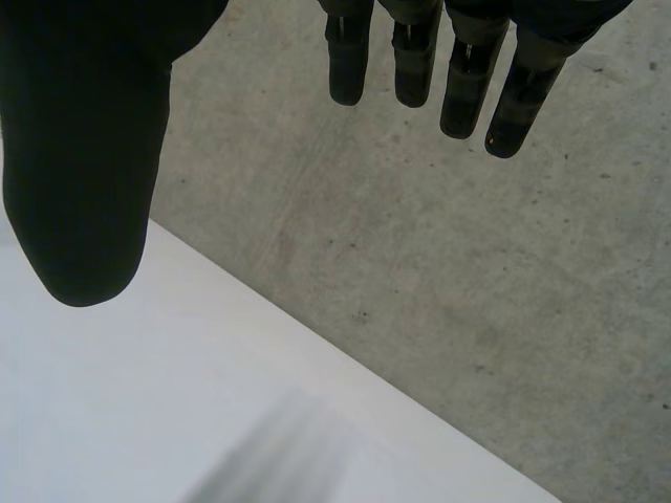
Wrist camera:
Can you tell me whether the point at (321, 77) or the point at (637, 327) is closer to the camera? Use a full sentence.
Depth-wise, of the point at (321, 77) and the point at (637, 327), the nearer is the point at (637, 327).
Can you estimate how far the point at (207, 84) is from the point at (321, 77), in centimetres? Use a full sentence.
Measured point to point, the point at (321, 77) and the point at (207, 84) are 22.0 centimeters apart.
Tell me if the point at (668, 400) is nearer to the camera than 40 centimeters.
No.
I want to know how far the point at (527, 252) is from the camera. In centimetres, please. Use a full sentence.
Seen from the camera, the point at (527, 252) lies at a depth of 61.8 centimeters.
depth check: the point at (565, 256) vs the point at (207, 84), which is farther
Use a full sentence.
Of the two, the point at (565, 256) and the point at (207, 84), the farther is the point at (207, 84).
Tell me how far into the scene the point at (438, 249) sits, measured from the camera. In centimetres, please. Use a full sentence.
The camera sees the point at (438, 249) at a depth of 65.7 centimeters.
